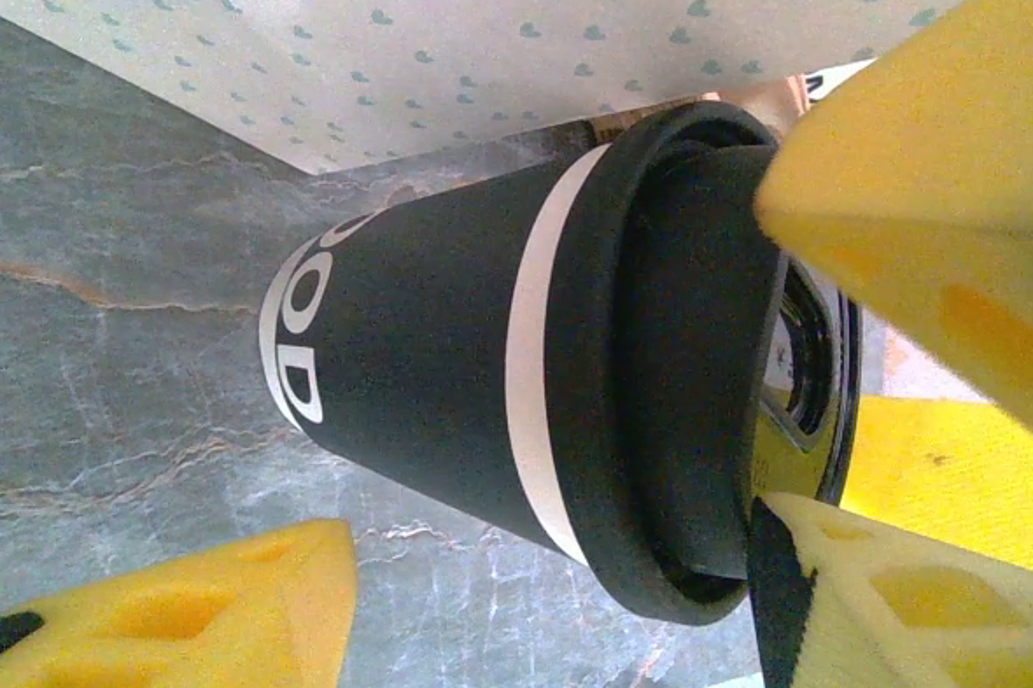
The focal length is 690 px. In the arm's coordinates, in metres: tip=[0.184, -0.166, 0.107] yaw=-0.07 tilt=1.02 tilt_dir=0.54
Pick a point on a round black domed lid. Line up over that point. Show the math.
Round black domed lid: at (690, 366)
Spot straight below the gripper: (546, 534)
Gap right in the picture ~ 0.006 m
Gap up in the picture ~ 0.023 m
Picture right, in the arm's axes = (cos(yaw), sin(yaw)) = (cos(-0.07), sin(-0.07)) = (0.998, -0.070)
Picture up, in the arm's axes = (-sin(yaw), cos(yaw)) = (0.070, 0.998)
Move = gap right * picture right + gap up * picture up = 0.006 * (0.998, -0.070) + 0.023 * (0.070, 0.998) = (0.008, 0.023) m
Goal = tip + move = (0.184, -0.166) + (0.008, 0.023) = (0.192, -0.143) m
Distance to move = sqrt(0.008**2 + 0.023**2) = 0.024 m
Already lined up (within 0.02 m)? 0.024 >= 0.02, so no
